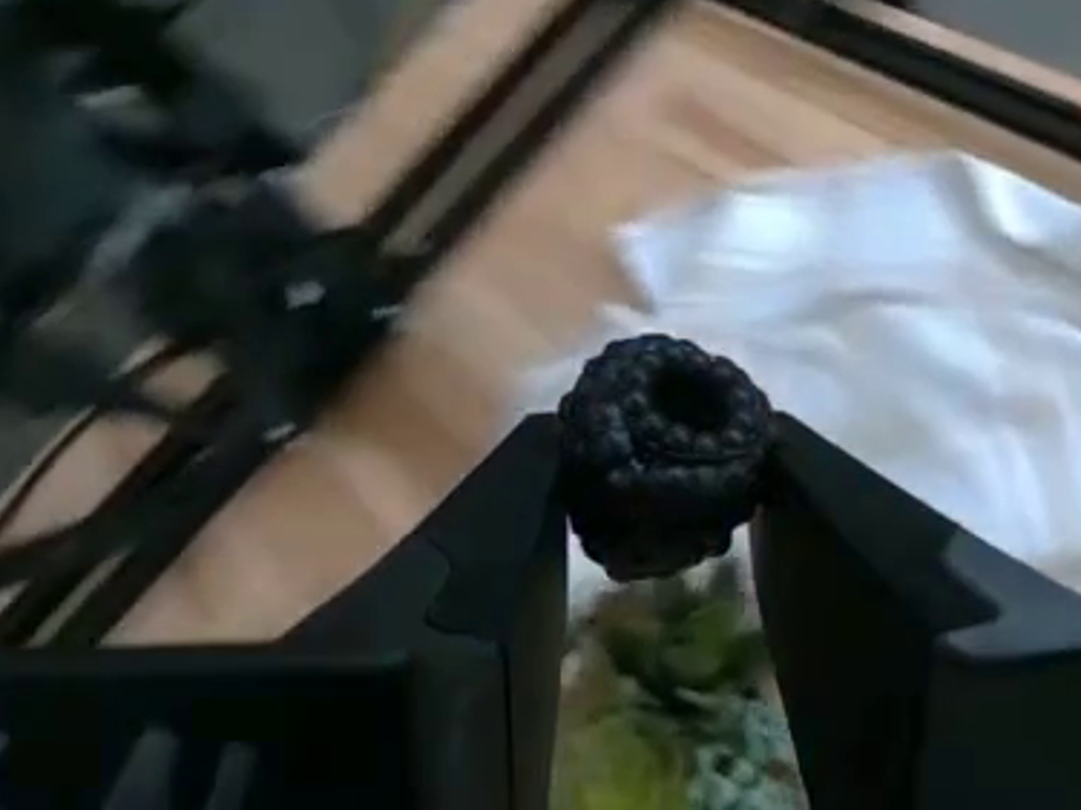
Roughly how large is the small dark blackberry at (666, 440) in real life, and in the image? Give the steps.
Actual span ≈ 2.5 cm
Edges: (662, 337), (672, 572)
Apparent span = √((672 − 662)² + (572 − 337)²) = 235 px
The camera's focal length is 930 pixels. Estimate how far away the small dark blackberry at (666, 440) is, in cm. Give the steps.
Distance = focal length × actual span / apparent span = 930 × 2.5 / 235 = 9.9 cm
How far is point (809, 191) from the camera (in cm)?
55.5
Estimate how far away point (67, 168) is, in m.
0.316
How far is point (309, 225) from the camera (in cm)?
64.4
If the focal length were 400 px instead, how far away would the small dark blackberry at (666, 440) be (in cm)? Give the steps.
Distance = focal length × actual span / apparent span = 400 × 2.5 / 235 = 4.3 cm
